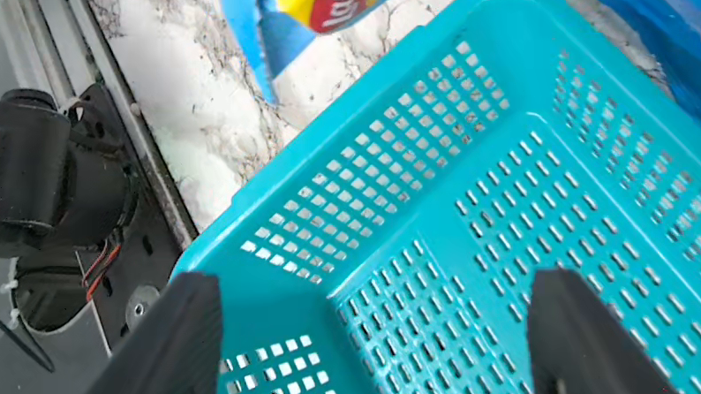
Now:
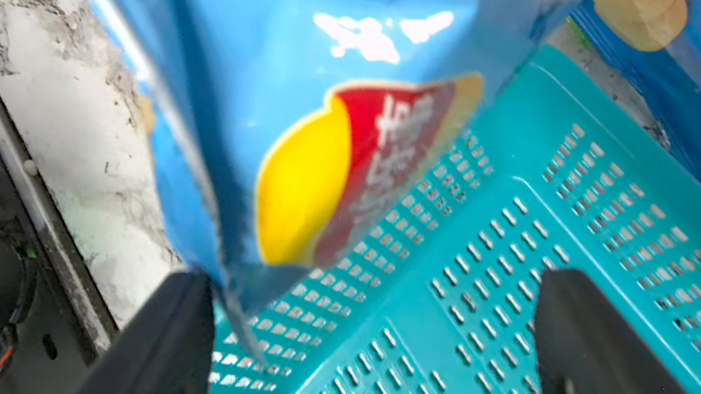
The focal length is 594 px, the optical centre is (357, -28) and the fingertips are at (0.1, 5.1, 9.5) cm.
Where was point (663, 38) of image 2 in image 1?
out of view
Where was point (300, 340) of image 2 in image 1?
[338, 238]
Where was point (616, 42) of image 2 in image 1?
out of view
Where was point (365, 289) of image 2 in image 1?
[394, 201]
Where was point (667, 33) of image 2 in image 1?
out of view
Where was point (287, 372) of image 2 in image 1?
[329, 268]
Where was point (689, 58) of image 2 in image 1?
out of view
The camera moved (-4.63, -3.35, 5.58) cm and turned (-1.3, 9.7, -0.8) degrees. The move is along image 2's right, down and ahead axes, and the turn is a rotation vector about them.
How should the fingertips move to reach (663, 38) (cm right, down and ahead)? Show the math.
In image 1: out of view, so can't triangulate
Depth by eye ~ 28.0 cm
Right of the camera ~ 14.4 cm
Down from the camera ~ 2.9 cm
Offset = (right, down, depth) - fingertips = (14.4, 2.9, 28.0) - (0.1, 5.1, 9.5) = (14.3, -2.2, 18.5) cm
Between the fingers? no
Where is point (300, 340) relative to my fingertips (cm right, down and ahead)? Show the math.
In image 1: (338, 238)
Lens distortion: small
With the camera's turn undone = (338, 238) rotated by (1.3, -9.7, 0.8) degrees = (233, 226)
Parallax in y = 226 - 340 = -114 px
Pixels from centre = 226 - (-28) = 254 px
Depth = (focal length * move down - pixels from centre * move ahead) / parallax = (594 * (-3.35) - 254 * 5.58) / (-114) = (-1989.9 - 1417.32) / (-114) = -3407.22 / (-114) = 29.9 cm
Right of the camera ~ -2.9 cm
Down from the camera ~ 17.3 cm
Offset = (right, down, depth) - fingertips = (-2.9, 17.3, 29.9) - (0.1, 5.1, 9.5) = (-3.0, 12.2, 20.4) cm
Between the fingers? no
